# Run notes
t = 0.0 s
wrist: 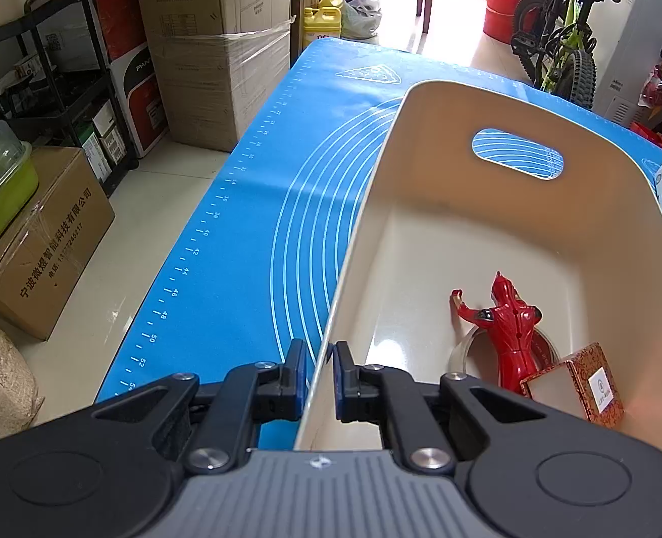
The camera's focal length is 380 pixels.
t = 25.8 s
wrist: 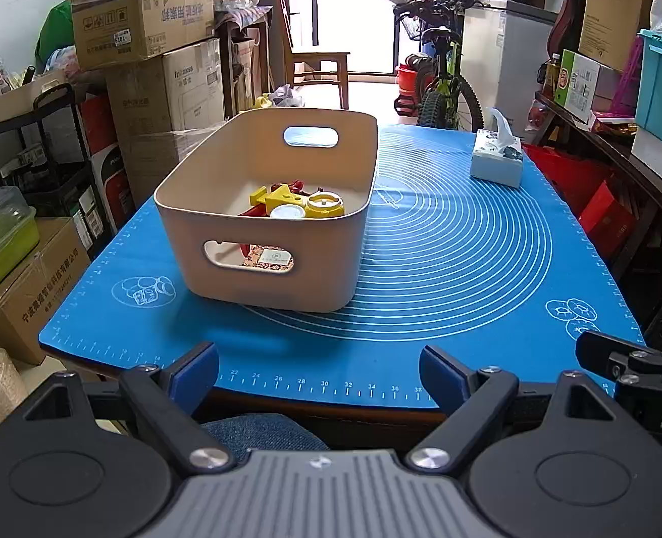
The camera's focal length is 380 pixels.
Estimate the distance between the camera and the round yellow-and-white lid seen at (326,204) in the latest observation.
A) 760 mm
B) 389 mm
B)
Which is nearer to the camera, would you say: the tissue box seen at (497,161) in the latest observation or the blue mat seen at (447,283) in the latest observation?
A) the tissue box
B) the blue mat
B)
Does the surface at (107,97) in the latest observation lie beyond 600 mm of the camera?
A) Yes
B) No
A)
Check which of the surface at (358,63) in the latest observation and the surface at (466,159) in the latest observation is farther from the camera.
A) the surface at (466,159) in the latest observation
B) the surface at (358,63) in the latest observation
B)
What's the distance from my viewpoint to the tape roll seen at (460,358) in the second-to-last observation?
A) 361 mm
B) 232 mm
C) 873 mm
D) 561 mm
B)
